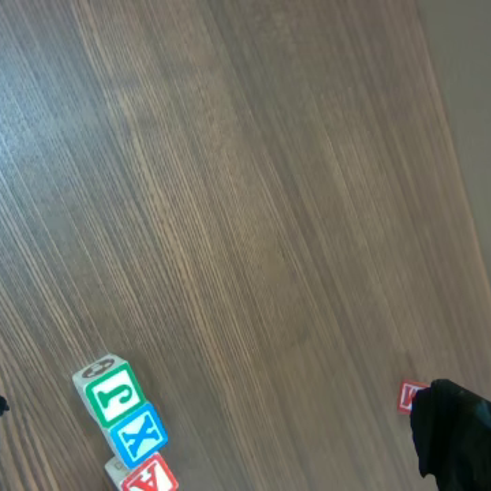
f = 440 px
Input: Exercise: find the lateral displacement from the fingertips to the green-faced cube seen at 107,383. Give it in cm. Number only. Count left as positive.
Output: 6.1
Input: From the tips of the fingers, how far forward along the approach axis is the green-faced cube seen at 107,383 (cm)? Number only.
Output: 12.5
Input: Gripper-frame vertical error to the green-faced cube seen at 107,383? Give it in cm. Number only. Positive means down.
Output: 11.3
